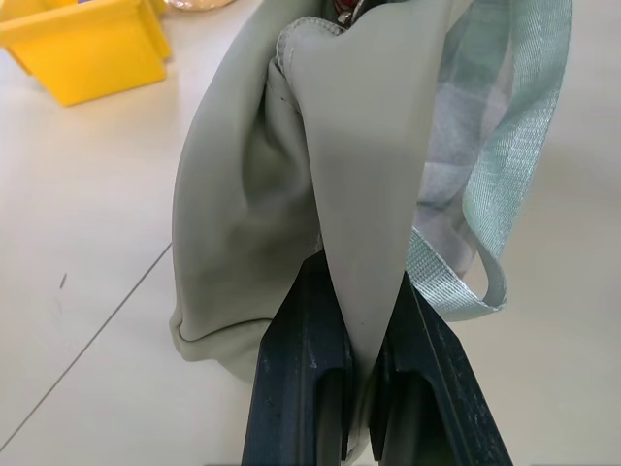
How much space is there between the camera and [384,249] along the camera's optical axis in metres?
0.060

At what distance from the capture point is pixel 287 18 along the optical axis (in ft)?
0.261

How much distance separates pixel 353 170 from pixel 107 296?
0.760 feet

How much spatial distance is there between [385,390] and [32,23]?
14.80 inches

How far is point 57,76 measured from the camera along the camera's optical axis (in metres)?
0.331

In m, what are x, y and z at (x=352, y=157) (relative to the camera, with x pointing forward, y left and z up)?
(0.060, -0.007, 0.012)

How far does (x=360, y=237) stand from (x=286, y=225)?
0.097 feet

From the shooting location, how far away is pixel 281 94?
0.256 ft

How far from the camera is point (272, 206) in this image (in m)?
0.085

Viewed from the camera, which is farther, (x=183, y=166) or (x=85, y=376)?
(x=85, y=376)

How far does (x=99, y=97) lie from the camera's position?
0.358 metres

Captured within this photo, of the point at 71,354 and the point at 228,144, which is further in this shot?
the point at 71,354

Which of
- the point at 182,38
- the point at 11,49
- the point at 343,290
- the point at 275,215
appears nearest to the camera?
the point at 343,290

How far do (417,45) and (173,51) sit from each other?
38.6 cm

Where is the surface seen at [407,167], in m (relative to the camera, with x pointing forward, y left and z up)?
(0.059, -0.015, 0.010)

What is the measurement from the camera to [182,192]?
0.080 metres

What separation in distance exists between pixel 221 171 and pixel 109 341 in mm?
193

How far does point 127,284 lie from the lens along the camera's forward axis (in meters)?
0.243

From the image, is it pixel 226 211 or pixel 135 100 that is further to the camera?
pixel 135 100

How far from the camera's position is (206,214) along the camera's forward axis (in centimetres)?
8.1

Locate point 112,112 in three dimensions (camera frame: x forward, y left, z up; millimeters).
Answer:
(345, 182, 112)

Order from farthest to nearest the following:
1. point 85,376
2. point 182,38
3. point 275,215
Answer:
point 182,38
point 85,376
point 275,215

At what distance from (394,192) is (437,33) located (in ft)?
0.100
